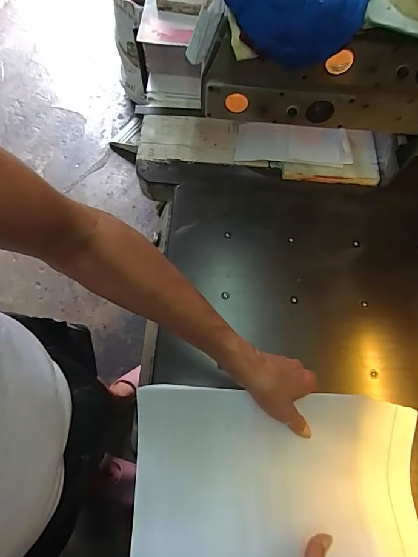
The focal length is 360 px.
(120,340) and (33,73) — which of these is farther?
(33,73)

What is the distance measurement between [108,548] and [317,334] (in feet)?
3.731

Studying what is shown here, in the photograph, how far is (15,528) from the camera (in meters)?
0.311

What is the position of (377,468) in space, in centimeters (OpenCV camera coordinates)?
(20.8, 23.4, 44.0)

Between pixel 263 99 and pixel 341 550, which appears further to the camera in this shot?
pixel 263 99

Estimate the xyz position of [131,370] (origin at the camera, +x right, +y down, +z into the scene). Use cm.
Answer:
(-29.7, 35.3, 139.1)

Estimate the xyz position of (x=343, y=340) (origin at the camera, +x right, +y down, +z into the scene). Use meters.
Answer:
(0.217, 0.100, 0.570)

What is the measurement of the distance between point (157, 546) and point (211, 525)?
6.4 cm

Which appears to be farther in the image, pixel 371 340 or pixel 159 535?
pixel 371 340

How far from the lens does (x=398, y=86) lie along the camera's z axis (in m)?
0.521

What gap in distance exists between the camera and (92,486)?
1.203 metres

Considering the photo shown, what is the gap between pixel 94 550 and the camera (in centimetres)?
118.5

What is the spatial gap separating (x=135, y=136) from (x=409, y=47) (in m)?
1.605

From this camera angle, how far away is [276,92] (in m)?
0.543

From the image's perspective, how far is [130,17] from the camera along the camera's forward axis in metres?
1.408

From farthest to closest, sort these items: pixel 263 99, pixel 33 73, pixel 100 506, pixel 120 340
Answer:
pixel 33 73, pixel 120 340, pixel 100 506, pixel 263 99

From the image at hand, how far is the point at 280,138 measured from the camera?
2.288 ft

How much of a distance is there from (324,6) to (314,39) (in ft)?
0.118

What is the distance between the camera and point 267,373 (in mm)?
404

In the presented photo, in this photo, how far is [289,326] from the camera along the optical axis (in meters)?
0.575

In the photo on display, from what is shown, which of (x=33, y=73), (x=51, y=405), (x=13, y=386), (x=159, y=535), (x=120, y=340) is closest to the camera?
(x=13, y=386)

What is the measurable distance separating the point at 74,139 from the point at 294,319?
1.833 metres

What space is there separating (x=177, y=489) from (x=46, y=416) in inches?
7.59
